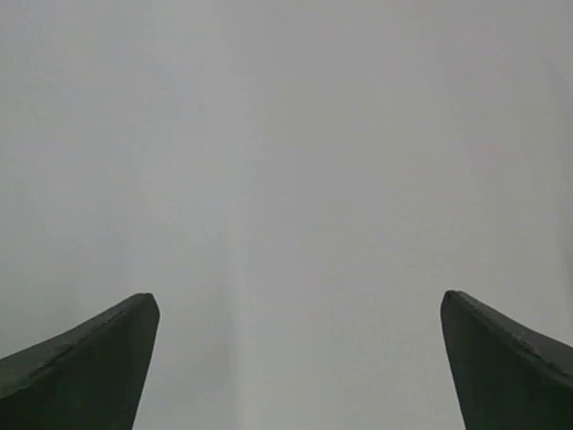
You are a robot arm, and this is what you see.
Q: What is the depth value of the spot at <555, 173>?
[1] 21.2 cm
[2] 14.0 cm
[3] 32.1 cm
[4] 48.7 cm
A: 4
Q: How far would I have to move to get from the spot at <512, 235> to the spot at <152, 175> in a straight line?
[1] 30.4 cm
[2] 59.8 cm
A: 1
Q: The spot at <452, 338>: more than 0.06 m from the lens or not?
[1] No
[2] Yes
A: 2
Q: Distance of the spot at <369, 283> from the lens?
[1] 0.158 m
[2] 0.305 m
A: 2
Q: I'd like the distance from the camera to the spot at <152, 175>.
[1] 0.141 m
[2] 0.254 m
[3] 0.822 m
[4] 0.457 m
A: 2
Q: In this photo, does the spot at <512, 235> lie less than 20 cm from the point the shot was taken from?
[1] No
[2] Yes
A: 1
